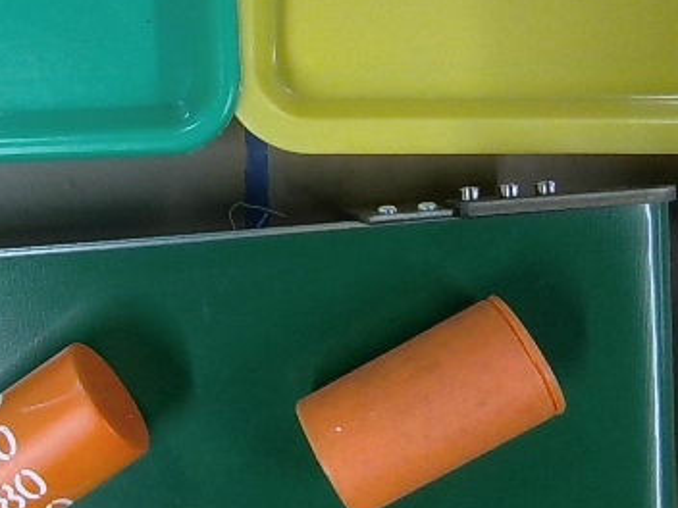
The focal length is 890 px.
* **point x=632, y=49 camera range (cm):** 40
* **lens-to-point x=93, y=14 distance (cm):** 37
* **point x=488, y=226 distance from point x=114, y=312 (cm):** 14
* **est. distance point x=130, y=266 to point x=93, y=14 (cm):** 12
* **farther one between point x=228, y=160 and point x=488, y=226:** point x=228, y=160
* **viewer distance to point x=130, y=266 (cm):** 32
